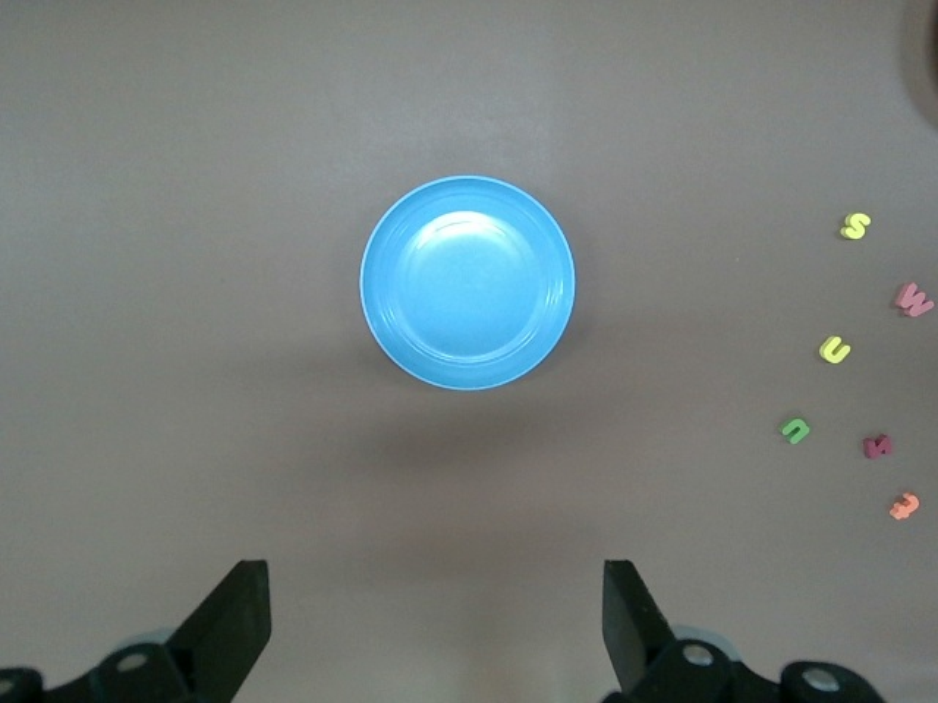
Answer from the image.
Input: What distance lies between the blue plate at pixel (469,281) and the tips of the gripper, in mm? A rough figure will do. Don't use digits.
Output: three hundred ninety-nine millimetres
